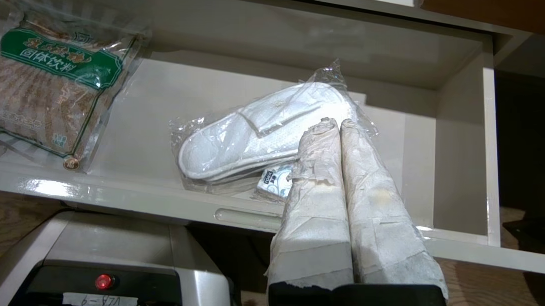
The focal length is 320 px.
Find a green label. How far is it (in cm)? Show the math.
Pixel: (94, 67)
Edge pixels: (4, 35), (118, 76)
Span in pixels = √((118 - 4)² + (76 - 35)²) = 121 px
Actual span ≈ 18.7 cm
Depth = focal length · actual span / span in pixels = 320 · 18.7 / 121 = 49.5 cm
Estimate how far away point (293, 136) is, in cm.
45.0
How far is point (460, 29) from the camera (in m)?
0.423
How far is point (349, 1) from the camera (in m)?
0.391
